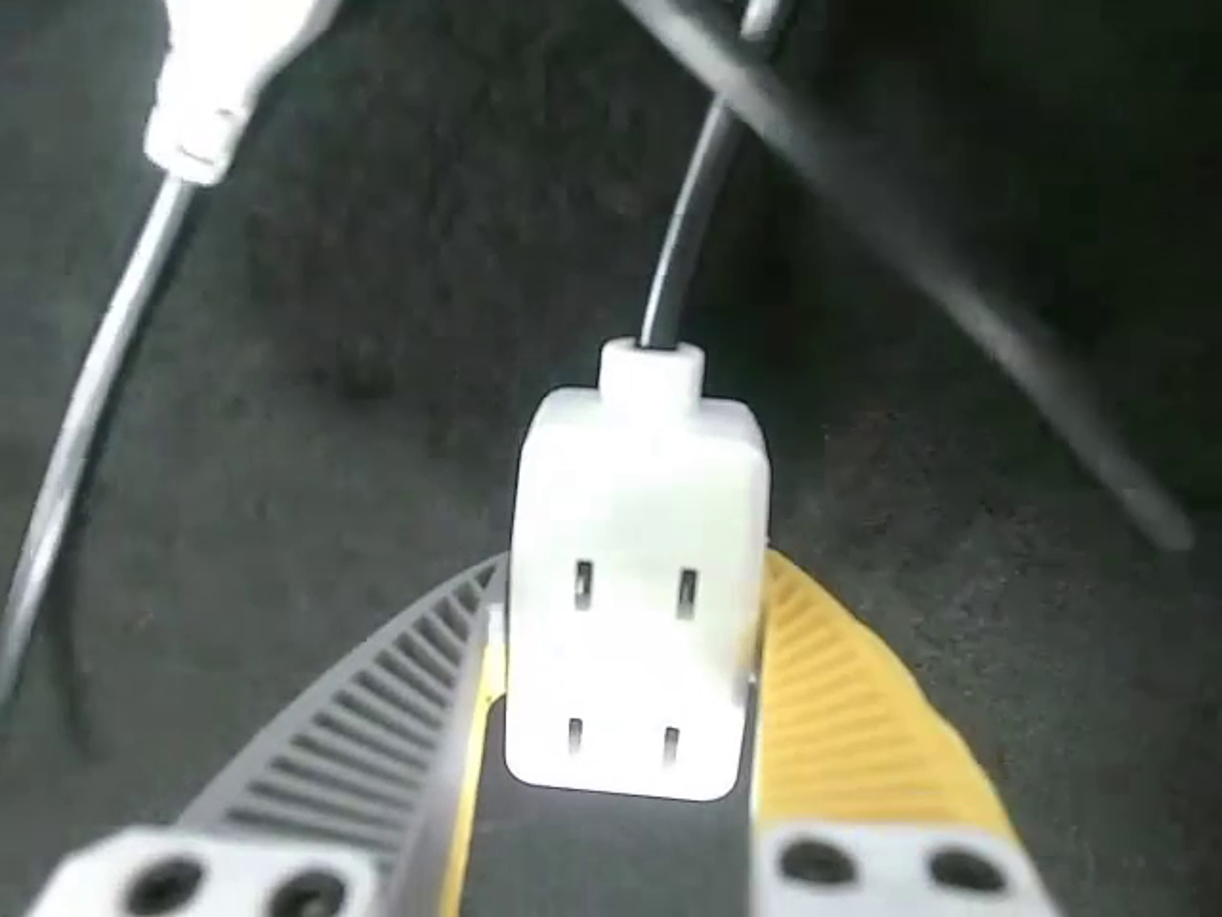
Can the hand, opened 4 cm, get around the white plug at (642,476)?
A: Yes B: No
A: Yes
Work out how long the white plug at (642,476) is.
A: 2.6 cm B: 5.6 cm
B: 5.6 cm
